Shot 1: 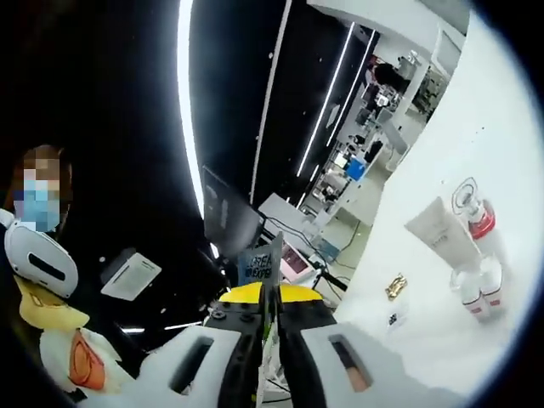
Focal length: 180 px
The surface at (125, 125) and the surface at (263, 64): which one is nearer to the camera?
the surface at (125, 125)

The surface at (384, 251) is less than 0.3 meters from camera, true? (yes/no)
no

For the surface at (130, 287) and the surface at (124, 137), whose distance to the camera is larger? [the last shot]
the surface at (130, 287)

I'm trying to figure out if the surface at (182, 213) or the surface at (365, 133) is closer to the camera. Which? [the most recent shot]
the surface at (182, 213)

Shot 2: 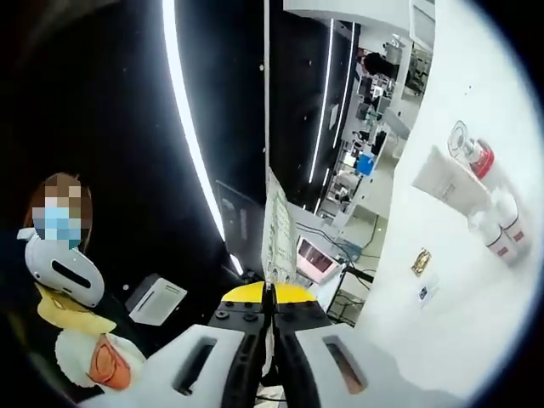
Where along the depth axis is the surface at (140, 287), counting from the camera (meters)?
roughly 1.96 meters

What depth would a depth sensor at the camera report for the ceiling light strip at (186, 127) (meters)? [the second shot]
roughly 1.57 meters

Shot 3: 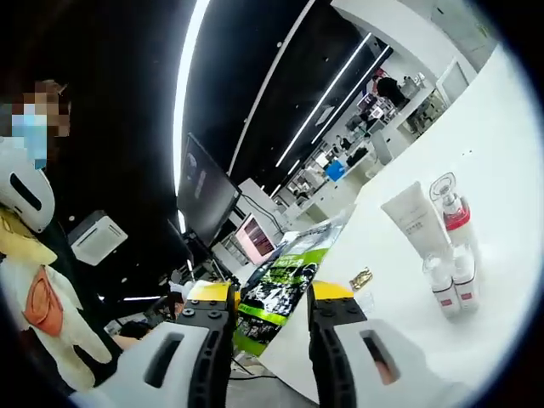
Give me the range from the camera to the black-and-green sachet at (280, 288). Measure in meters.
roughly 0.12 meters

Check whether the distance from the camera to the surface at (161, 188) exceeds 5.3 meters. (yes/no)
no

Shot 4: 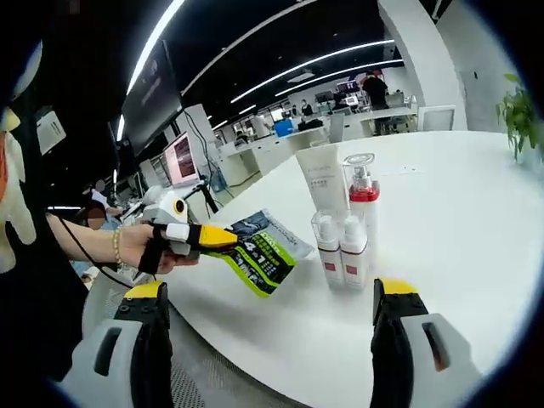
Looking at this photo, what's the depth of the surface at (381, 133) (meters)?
roughly 2.40 meters

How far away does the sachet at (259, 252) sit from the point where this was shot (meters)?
roughly 0.23 meters

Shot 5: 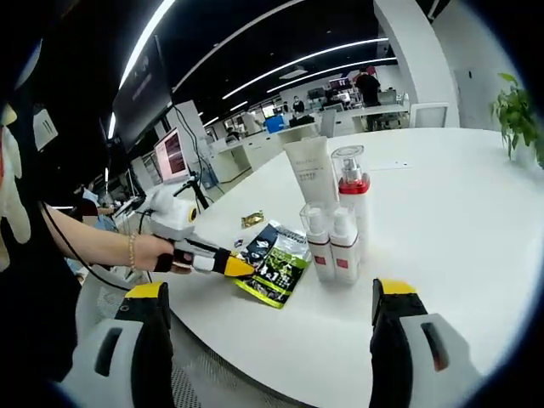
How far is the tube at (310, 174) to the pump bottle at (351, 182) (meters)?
roughly 0.05 meters

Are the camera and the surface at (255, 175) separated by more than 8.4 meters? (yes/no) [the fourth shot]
no

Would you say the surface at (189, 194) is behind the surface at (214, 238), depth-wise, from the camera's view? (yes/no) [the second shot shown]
no

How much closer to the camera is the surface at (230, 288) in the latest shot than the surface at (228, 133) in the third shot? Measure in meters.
2.87 meters

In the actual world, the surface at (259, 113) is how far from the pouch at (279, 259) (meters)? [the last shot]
roughly 6.07 meters

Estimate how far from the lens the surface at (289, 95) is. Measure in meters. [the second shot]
roughly 3.19 meters

